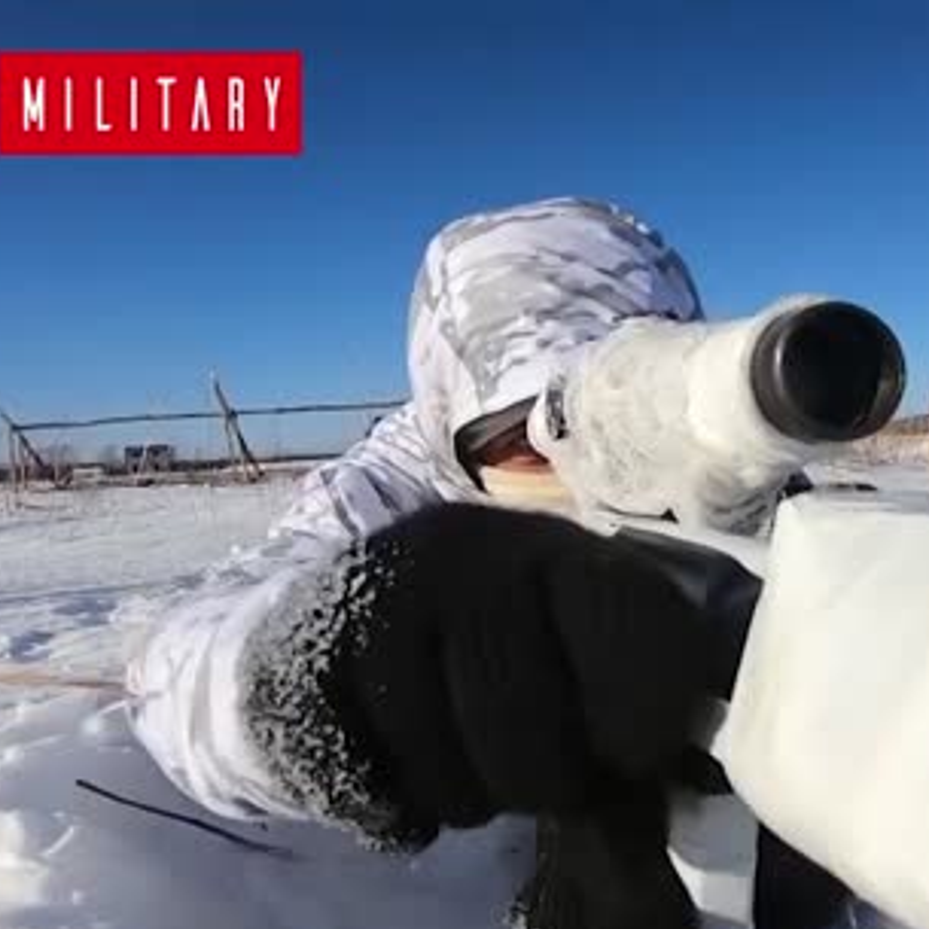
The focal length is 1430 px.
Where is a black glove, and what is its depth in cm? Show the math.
Pixel: (476, 677)
Edges: (251, 708), (720, 647)
Apparent size = √((720 - 251)² + (708 - 647)²) = 473 px
Actual size ≈ 22.2 cm
Depth = focal length × actual size / apparent size = 1430 × 22.2 / 473 = 67.1 cm
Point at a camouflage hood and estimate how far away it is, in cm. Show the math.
Pixel: (528, 306)
Edges: (409, 379), (650, 229)
Apparent size = √((650 - 409)² + (379 - 229)²) = 284 px
Actual size ≈ 21.8 cm
Depth = focal length × actual size / apparent size = 1430 × 21.8 / 284 = 109.8 cm
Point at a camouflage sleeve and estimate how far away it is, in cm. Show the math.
Pixel: (245, 601)
Edges: (166, 775), (406, 409)
Apparent size = √((406 - 166)² + (775 - 409)²) = 438 px
Actual size ≈ 25.0 cm
Depth = focal length × actual size / apparent size = 1430 × 25.0 / 438 = 81.6 cm
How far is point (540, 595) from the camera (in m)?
0.657
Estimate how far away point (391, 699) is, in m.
0.681
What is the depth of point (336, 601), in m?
0.690
